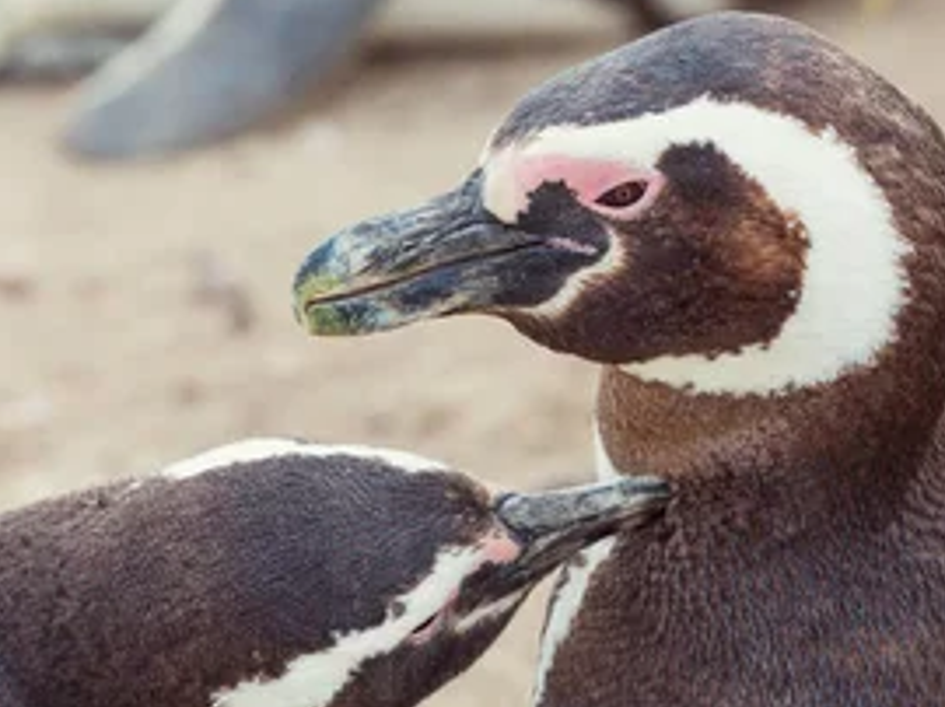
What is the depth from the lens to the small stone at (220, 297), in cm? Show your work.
Edges: (191, 264), (256, 324)
Real span across the view ≈ 15.0 cm
Span in pixels = √((256 - 191)² + (324 - 264)²) = 88 px
Focal length ≈ 2970 px
Depth = focal length × real span / span in pixels = 2970 × 15.0 / 88 = 506.2 cm
